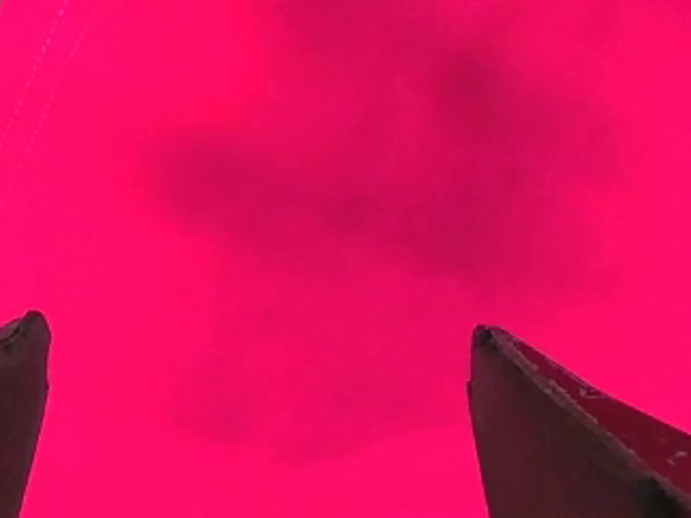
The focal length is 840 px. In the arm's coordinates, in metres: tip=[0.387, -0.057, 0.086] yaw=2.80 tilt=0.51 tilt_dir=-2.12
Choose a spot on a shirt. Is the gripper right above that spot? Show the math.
Shirt: pixel (465, 43)
Spot straight below the gripper: (239, 204)
Gap right in the image: about 0.056 m
Gap up in the image: about 0.041 m
Image right, in the arm's axes = (cos(yaw), sin(yaw)) = (cos(2.80), sin(2.80)) = (-0.942, 0.335)
Image up, in the arm's axes = (-sin(yaw), cos(yaw)) = (-0.335, -0.942)
Move = gap right * image right + gap up * image up = 0.056 * (-0.942, 0.335) + 0.041 * (-0.335, -0.942) = (-0.066, -0.020) m
Goal = tip + move = (0.387, -0.057) + (-0.066, -0.020) = (0.321, -0.077) m
Distance to move = sqrt((-0.066)^2 + (-0.020)^2) = 0.069 m
Lined up (within 0.02 m)? 0.069 >= 0.02, so no
